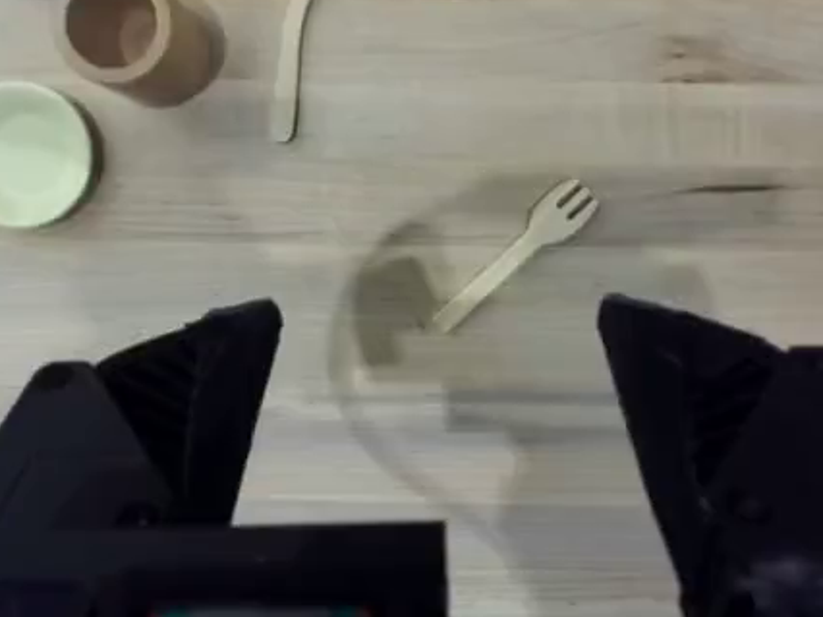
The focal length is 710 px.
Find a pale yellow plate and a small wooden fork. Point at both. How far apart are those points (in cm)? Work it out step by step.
Pale yellow plate: at (22, 153), depth ~ 39.1 cm
Small wooden fork: at (512, 256), depth ~ 39.4 cm
Offset in the image plane ~ 27.8 cm
Depth offset = 39.4 - 39.1 = 0.3 cm
Total distance = sqrt(offset in the image plane**2 + depth offset**2) = sqrt(27.8**2 + 0.3**2) = 27.8 cm
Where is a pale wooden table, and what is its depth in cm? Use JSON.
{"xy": [812, 99], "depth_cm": 39.0}
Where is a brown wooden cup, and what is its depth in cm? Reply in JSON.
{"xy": [128, 31], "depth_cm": 36.9}
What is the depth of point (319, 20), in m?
0.391
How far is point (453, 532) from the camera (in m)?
0.402
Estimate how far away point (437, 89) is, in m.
0.392
